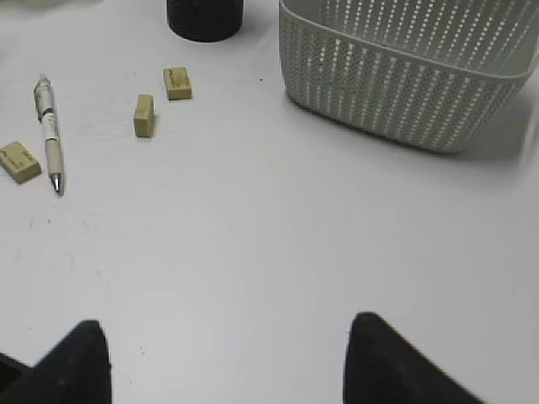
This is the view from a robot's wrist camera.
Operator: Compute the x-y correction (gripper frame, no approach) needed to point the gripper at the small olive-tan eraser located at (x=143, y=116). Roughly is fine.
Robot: left: 6 cm; down: 3 cm
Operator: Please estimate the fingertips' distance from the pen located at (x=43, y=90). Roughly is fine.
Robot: ~45 cm
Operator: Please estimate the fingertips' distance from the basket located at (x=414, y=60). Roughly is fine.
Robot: ~36 cm
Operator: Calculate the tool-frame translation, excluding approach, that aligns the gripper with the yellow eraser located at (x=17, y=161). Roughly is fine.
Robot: left: 16 cm; down: 6 cm
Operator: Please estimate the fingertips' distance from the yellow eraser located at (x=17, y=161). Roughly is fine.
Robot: ~38 cm
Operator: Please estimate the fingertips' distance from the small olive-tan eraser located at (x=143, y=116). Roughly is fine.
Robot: ~38 cm
